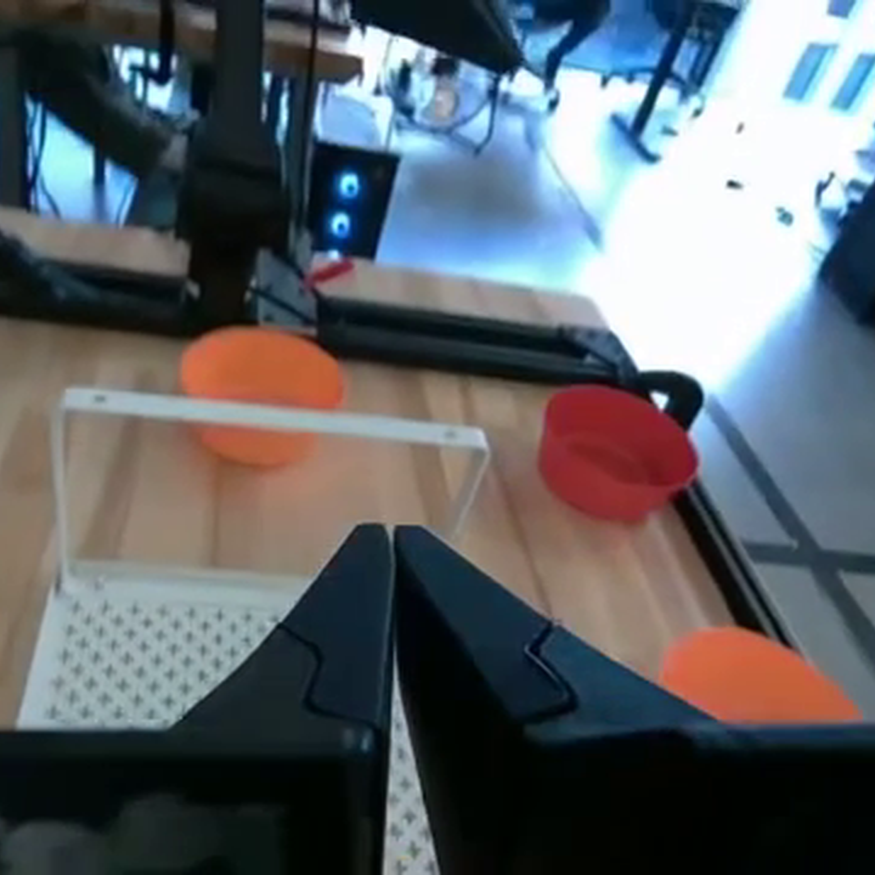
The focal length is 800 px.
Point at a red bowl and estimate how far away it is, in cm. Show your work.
Location: (616, 450)
Edge pixels: (540, 444), (697, 466)
Apparent span = sqrt((697 - 540)^2 + (466 - 444)^2) = 159 px
Real span ≈ 12.0 cm
Depth = focal length * real span / apparent span = 800 * 12.0 / 159 = 60.4 cm
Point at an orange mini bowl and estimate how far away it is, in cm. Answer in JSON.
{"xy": [253, 365], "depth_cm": 59.4}
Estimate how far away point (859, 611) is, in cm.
184.9
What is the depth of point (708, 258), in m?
3.390
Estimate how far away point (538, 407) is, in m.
0.681
